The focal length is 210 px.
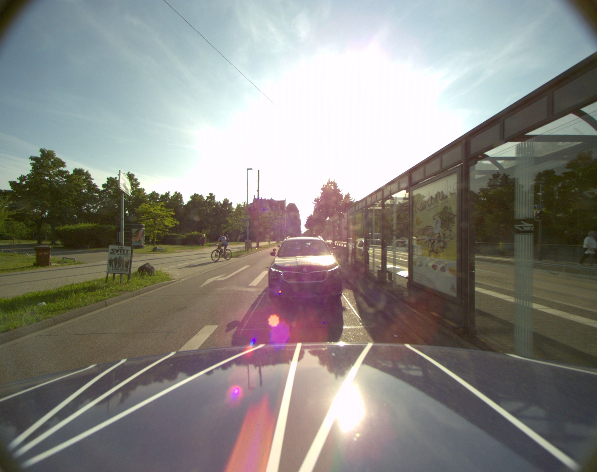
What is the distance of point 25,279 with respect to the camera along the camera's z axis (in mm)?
7379

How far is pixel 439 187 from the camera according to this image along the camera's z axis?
3.10 meters

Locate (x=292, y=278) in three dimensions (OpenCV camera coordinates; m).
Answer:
(-0.15, 0.84, 4.37)

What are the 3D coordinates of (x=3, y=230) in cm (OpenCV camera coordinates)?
(-2375, -65, 1679)

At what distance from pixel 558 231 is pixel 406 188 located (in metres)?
33.6

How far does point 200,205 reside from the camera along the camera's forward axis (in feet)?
170

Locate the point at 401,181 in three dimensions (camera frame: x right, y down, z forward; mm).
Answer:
(2053, -1148, 4226)

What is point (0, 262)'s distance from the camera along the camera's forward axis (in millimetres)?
11965

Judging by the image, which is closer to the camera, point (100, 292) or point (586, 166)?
point (586, 166)

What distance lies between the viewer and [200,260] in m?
14.0

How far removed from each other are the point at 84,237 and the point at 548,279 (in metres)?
35.4

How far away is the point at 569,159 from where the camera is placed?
2.99 meters

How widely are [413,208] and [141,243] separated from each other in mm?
25927

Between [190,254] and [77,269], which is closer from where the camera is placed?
[77,269]

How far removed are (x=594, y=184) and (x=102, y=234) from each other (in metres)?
45.9

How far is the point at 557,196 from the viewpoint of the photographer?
1980 cm

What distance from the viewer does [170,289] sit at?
23.5 feet

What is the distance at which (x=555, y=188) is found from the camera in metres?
17.9

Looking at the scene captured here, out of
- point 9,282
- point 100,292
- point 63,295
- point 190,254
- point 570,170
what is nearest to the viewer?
point 570,170

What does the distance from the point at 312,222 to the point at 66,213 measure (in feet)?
125

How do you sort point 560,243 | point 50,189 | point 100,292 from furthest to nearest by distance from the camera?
1. point 50,189
2. point 560,243
3. point 100,292

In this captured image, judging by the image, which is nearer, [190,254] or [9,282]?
[9,282]

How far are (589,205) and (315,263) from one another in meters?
27.0
